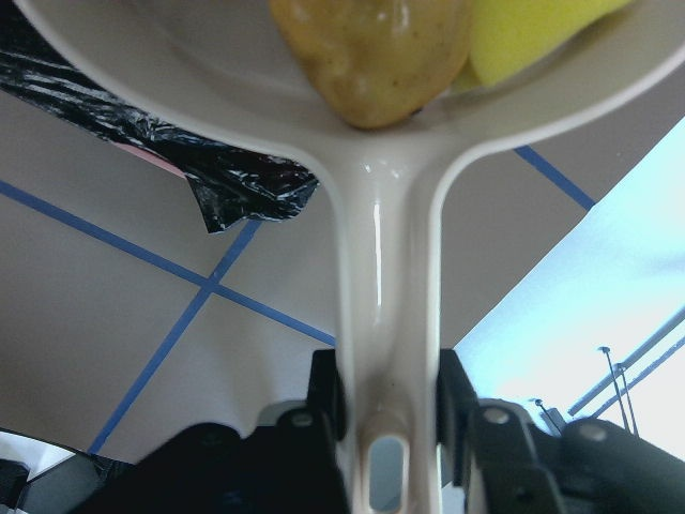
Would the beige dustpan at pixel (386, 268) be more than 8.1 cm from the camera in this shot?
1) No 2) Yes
2) Yes
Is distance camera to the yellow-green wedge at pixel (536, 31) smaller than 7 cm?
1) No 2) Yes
1) No
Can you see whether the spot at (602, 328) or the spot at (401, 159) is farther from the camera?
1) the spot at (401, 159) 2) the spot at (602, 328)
2) the spot at (602, 328)
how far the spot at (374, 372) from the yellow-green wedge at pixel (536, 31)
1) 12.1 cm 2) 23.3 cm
1) 12.1 cm
